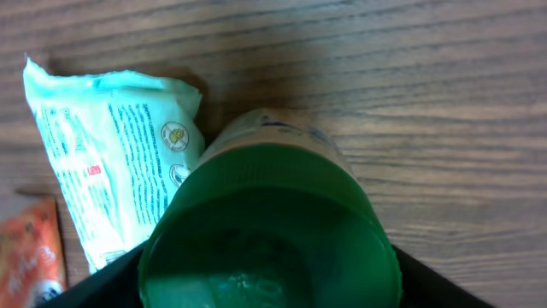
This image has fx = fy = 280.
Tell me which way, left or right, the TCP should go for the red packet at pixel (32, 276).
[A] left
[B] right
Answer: [A] left
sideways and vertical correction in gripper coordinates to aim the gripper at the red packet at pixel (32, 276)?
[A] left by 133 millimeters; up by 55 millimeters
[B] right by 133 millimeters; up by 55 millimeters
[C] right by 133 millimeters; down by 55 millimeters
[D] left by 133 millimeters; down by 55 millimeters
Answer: [D] left by 133 millimeters; down by 55 millimeters
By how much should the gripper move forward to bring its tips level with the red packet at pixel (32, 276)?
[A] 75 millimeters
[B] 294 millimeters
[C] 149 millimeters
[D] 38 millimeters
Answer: [D] 38 millimeters
